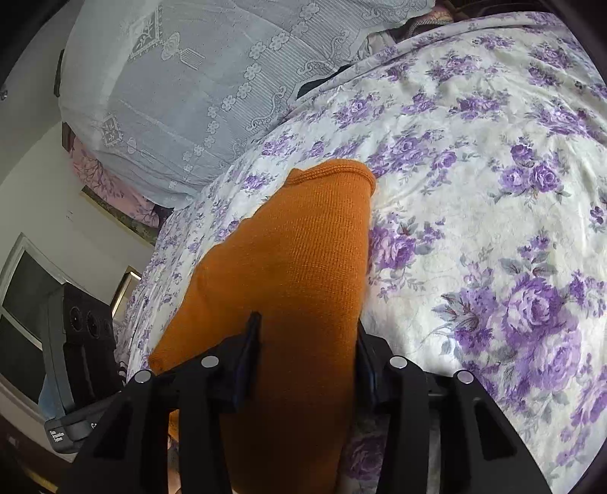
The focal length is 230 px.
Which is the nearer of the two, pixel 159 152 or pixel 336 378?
pixel 336 378

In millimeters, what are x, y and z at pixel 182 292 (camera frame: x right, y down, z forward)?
(-193, 52, 328)

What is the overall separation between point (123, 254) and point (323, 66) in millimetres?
1669

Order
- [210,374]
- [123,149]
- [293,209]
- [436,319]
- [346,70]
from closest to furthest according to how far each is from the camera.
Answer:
[210,374], [436,319], [293,209], [346,70], [123,149]

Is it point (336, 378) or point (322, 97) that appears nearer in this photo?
point (336, 378)

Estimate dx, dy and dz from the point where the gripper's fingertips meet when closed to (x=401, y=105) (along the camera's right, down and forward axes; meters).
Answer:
(0.110, -0.213, 0.081)

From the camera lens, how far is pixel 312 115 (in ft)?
1.170

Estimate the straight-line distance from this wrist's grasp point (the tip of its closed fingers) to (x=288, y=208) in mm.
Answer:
70

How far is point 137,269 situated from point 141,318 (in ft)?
3.746

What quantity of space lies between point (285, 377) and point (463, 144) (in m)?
0.182

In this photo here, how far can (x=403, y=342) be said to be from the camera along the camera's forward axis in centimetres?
9.3

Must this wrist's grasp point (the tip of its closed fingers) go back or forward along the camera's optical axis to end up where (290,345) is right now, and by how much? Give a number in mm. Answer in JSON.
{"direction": "back", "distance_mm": 39}

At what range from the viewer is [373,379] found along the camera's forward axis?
69mm

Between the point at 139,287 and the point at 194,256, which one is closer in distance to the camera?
the point at 194,256

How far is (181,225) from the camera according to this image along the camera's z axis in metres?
0.801

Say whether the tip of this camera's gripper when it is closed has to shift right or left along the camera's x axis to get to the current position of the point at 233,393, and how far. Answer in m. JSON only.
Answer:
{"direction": "left", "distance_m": 0.024}

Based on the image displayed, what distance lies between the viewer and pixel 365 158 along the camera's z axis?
0.206 metres

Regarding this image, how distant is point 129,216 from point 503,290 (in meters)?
1.884

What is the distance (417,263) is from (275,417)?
9.7 cm

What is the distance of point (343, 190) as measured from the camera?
13.7cm

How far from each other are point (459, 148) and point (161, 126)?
2.769 feet

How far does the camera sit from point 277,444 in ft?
0.226

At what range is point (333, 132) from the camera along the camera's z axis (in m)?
0.300

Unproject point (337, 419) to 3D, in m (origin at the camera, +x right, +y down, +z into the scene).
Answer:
(0.012, 0.062, 0.074)

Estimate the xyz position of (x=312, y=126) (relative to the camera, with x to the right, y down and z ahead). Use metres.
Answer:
(0.011, -0.218, 0.342)

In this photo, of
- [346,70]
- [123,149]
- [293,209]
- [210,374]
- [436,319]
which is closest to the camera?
[210,374]

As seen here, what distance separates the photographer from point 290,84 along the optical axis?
18.41 inches
